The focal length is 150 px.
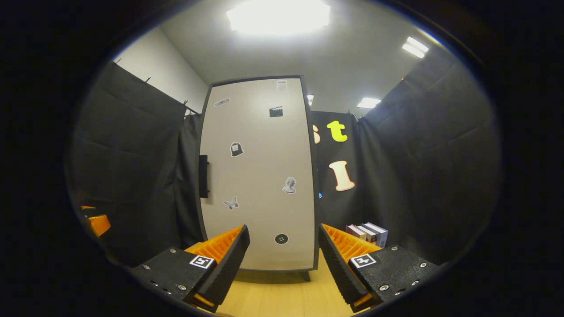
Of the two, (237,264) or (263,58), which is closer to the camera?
(237,264)

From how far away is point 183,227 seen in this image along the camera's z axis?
34.45 inches

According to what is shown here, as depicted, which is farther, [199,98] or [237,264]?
[199,98]

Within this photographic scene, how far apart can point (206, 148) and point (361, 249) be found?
0.468 m

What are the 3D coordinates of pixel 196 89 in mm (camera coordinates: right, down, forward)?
(-1696, -1558, 2119)

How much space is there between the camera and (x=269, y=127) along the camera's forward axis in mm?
410

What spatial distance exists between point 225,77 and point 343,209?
2.795m

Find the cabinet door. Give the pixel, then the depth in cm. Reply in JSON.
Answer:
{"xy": [259, 173], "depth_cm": 38.5}

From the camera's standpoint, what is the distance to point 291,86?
439 mm

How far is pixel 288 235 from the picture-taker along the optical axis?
1.117 feet

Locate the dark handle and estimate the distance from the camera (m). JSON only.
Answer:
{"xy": [203, 176], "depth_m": 0.373}

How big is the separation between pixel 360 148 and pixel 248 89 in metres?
0.886

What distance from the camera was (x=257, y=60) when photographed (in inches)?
68.10

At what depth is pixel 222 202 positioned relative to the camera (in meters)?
0.374

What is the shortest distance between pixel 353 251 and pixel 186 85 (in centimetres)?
304.3

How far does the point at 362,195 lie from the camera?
857 millimetres

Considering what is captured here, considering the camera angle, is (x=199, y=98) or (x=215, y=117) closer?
(x=215, y=117)

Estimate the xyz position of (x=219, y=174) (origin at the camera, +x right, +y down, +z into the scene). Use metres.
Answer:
(-0.185, 0.054, 0.393)

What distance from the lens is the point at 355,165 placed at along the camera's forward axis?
0.997 m
